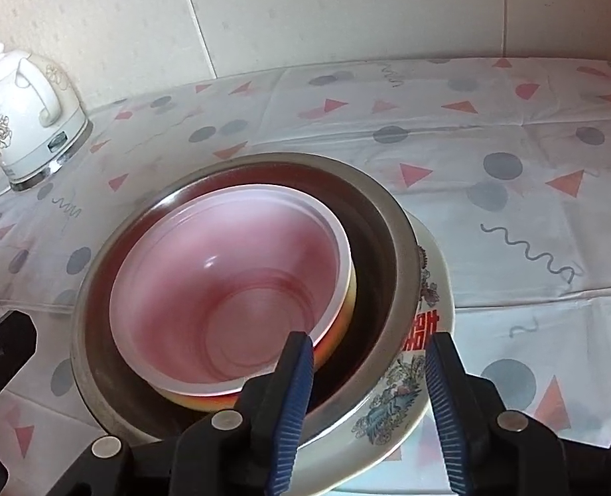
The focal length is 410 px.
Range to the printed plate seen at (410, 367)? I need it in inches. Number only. 6.7
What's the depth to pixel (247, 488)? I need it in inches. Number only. 2.6
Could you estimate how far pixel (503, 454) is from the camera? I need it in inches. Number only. 2.6
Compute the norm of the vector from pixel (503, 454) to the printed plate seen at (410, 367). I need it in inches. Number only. 4.1
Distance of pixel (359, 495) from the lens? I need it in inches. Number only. 6.6
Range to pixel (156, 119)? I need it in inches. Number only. 18.8
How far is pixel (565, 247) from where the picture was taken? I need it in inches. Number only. 8.8
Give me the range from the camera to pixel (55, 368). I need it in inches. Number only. 10.2
